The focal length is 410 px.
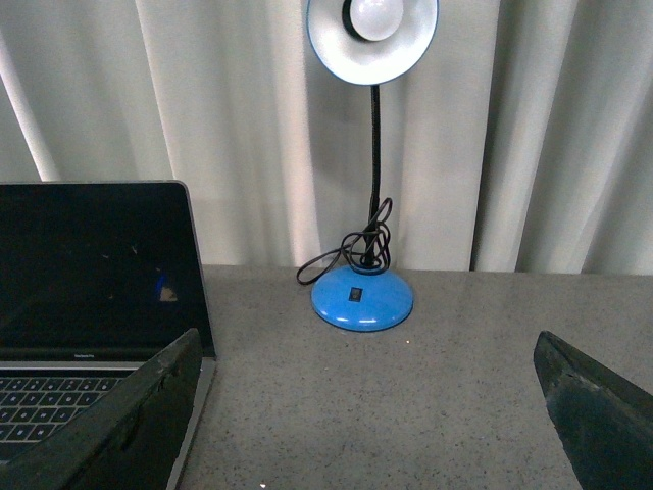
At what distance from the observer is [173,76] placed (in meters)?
0.499

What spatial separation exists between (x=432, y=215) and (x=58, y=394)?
50.4 centimetres

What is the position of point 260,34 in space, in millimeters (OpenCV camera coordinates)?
(-82, -266, 497)

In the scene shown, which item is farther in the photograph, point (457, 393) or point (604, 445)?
point (457, 393)

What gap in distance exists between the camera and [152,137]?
590 mm

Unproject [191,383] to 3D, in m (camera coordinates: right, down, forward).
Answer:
(-0.031, 0.030, 0.091)

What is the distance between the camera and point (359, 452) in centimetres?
36.7

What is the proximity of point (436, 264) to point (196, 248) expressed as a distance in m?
0.380

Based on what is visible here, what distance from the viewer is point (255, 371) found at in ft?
1.488

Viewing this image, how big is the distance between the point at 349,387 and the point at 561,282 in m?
0.385

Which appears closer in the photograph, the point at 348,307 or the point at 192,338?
the point at 192,338

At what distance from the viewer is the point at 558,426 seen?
9.0 centimetres

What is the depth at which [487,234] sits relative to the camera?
1.987 feet

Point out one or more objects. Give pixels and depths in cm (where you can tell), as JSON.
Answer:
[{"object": "laptop", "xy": [92, 295]}, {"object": "blue desk lamp", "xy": [362, 295], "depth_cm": 52.5}]

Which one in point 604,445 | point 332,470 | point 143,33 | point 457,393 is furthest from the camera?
point 143,33

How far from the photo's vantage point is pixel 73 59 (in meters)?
0.524

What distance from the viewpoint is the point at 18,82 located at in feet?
1.681

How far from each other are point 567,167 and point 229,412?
53.7cm
